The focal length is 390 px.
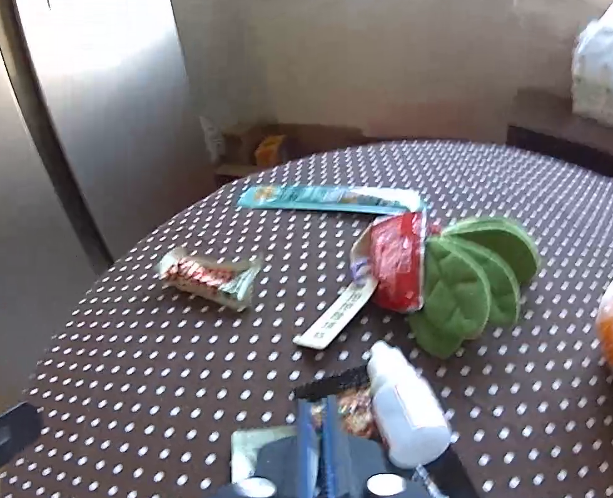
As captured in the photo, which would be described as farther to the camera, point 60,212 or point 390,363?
point 60,212

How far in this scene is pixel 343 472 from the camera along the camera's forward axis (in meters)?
0.076

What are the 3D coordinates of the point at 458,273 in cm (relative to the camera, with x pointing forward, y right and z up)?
(18.8, 7.9, -1.1)

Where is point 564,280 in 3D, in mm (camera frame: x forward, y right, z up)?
(217, 174, -14)

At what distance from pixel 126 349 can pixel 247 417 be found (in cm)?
9.8

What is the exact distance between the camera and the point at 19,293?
0.703m

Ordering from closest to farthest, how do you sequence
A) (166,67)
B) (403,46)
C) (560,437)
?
(560,437), (166,67), (403,46)

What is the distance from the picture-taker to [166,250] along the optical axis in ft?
0.978

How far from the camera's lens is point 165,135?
3.324ft

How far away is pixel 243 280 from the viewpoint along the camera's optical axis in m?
0.241

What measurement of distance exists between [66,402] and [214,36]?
4.926ft

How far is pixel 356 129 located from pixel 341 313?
119.5cm

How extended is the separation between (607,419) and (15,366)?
1049 millimetres

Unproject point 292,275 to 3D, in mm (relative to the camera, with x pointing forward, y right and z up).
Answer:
(251, -9, -17)

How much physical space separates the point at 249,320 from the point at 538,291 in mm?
183

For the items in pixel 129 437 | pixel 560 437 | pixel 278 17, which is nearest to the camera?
pixel 560 437

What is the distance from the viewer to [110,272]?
28.7 cm

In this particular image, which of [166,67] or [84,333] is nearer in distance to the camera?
[84,333]

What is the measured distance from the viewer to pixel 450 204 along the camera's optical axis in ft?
0.986

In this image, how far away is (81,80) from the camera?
2.403 ft

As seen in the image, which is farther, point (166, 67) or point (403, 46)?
point (403, 46)

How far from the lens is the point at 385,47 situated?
3.541 feet

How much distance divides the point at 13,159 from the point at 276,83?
96.9 centimetres
